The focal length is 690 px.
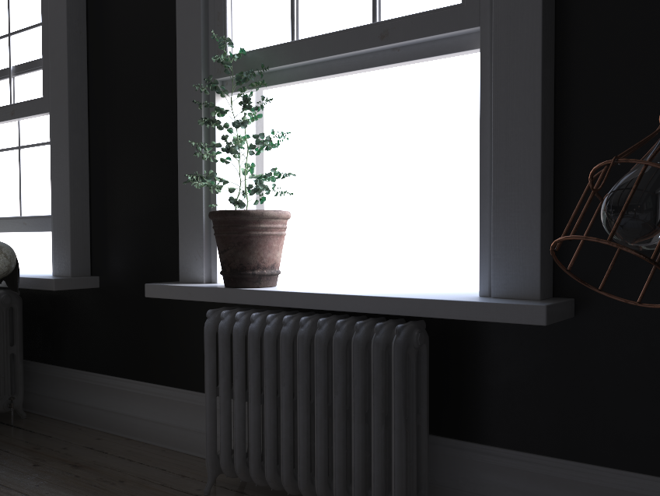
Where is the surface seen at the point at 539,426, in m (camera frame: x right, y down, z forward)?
(0.77, 0.66, 2.54)

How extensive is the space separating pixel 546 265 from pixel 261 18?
1730mm

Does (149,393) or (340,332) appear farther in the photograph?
(149,393)

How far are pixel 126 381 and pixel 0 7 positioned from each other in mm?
2603

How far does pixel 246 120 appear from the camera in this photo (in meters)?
2.94

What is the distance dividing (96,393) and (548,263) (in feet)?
9.30

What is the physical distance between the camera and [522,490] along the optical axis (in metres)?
2.56

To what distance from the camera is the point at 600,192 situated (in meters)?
2.41

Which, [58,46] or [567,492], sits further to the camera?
[58,46]

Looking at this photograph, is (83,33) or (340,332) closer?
(340,332)

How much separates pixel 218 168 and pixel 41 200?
1646mm

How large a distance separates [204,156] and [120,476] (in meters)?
1.57

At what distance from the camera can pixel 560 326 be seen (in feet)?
8.18

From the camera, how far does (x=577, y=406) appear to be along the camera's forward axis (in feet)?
8.07

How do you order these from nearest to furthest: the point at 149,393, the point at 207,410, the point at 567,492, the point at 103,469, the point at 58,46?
the point at 567,492, the point at 207,410, the point at 103,469, the point at 149,393, the point at 58,46

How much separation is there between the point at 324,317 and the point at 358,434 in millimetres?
501

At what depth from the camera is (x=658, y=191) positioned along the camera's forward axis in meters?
0.91

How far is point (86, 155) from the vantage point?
4.11m

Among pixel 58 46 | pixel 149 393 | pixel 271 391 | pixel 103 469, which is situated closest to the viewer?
pixel 271 391

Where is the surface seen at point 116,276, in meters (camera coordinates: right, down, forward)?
(-1.24, 0.17, 3.99)

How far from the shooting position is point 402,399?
2.46m

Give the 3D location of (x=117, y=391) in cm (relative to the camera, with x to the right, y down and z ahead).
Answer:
(-123, 83, 397)

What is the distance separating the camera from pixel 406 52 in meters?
2.79
